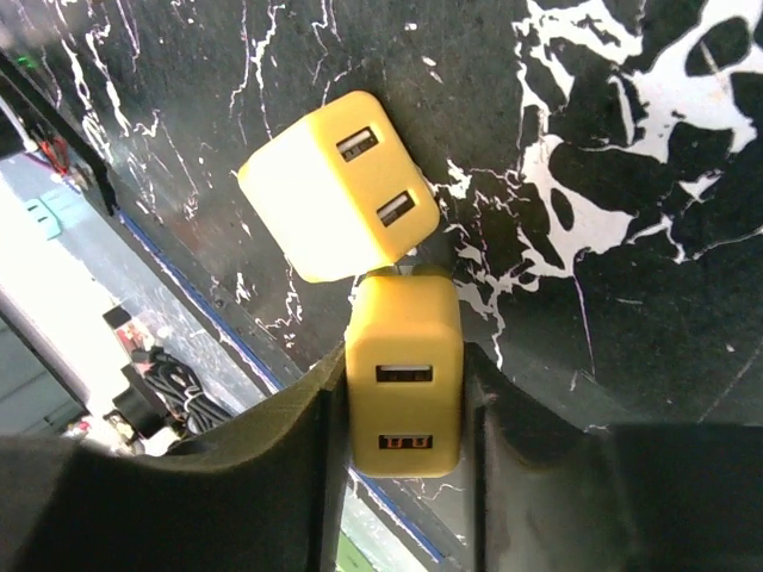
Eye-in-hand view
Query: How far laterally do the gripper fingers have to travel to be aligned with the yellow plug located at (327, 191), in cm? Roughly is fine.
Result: Roughly 2 cm to the left for the yellow plug located at (327, 191).
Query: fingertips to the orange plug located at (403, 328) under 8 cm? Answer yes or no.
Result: yes
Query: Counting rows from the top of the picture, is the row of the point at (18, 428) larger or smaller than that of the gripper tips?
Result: The row number is larger for the point at (18, 428).
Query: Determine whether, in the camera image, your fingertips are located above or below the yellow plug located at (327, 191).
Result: In the camera image, the fingertips are below the yellow plug located at (327, 191).
